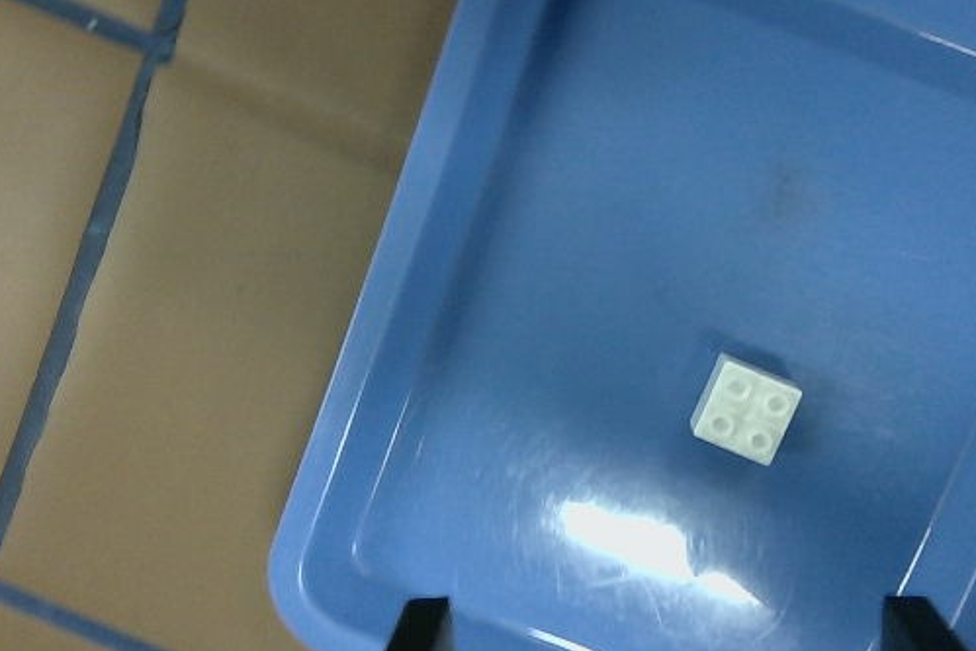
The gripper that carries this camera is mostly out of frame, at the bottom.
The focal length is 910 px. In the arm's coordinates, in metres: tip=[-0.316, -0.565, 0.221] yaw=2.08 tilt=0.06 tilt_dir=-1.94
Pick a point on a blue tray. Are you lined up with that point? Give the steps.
Blue tray: pixel (752, 120)
Spot straight below the gripper: (657, 398)
Error right in the image ≈ 0.039 m
Error up in the image ≈ 0.115 m
Image right, in the arm's axes = (cos(yaw), sin(yaw)) = (cos(2.08), sin(2.08)) = (-0.487, 0.873)
Image up, in the arm's axes = (-sin(yaw), cos(yaw)) = (-0.873, -0.487)
Move = error right × image right + error up × image up = 0.039 × (-0.487, 0.873) + 0.115 × (-0.873, -0.487) = (-0.119, -0.022) m
New position = tip + move = (-0.316, -0.565) + (-0.119, -0.022) = (-0.435, -0.587) m
Length of the move = √((-0.119)² + (-0.022)²) = 0.121 m
Lined up (within 0.02 m)? 0.121 ≥ 0.02, so no
